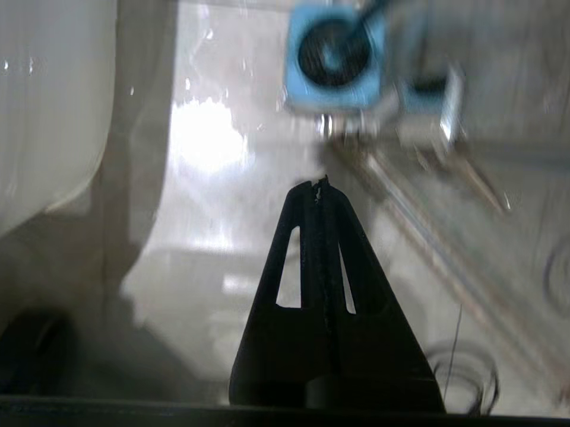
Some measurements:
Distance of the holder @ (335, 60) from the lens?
14.9 inches

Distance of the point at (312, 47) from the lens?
14.7 inches

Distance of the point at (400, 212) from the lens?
21.9 inches

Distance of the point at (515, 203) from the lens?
21.8 inches

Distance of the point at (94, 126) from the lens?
18.2 inches

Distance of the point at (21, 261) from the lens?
22.7 inches

